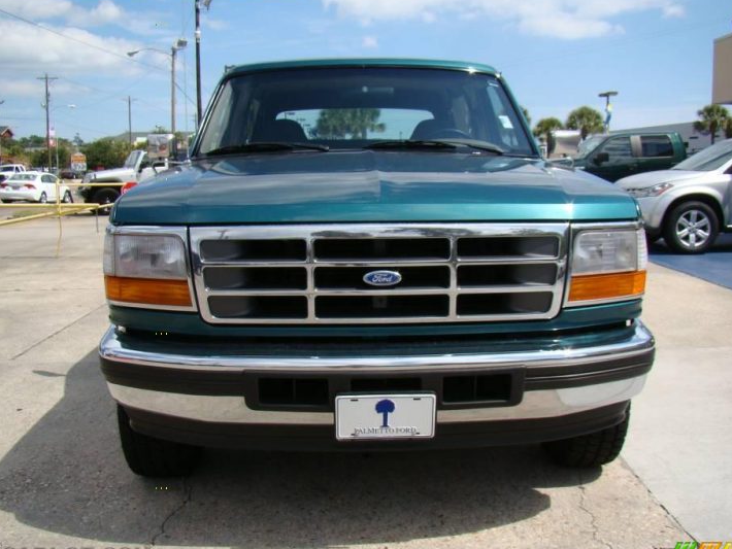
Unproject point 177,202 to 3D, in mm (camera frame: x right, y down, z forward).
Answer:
(-672, -258, 2456)

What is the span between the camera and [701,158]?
10.4 m

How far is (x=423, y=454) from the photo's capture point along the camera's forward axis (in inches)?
130

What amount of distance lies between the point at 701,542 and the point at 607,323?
89cm

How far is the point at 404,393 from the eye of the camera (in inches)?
90.4

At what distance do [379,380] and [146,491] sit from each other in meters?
1.31

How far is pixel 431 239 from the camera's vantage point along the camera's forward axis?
2.36 meters

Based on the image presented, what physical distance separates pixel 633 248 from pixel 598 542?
1106 mm

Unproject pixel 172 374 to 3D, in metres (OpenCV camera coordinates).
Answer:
(-0.66, 0.34, 2.33)

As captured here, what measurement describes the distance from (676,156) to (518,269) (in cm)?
1327

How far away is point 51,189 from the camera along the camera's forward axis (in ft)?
102

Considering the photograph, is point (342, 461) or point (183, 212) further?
point (342, 461)

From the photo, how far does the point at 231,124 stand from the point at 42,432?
1928 millimetres

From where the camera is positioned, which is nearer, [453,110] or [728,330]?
[453,110]

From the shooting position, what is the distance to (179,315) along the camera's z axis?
7.97ft

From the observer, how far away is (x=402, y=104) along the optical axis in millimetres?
3807

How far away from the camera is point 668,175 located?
9.93 metres

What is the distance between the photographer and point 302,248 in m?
2.36

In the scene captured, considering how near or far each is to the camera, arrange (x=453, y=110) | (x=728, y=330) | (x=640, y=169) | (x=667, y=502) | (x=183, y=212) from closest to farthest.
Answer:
(x=183, y=212) → (x=667, y=502) → (x=453, y=110) → (x=728, y=330) → (x=640, y=169)

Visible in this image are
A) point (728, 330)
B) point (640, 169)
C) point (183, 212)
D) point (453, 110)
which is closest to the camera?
point (183, 212)

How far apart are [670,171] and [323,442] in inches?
370

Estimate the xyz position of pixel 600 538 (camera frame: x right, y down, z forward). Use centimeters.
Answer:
(89, 100, 260)

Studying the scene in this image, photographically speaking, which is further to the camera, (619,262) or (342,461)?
(342,461)
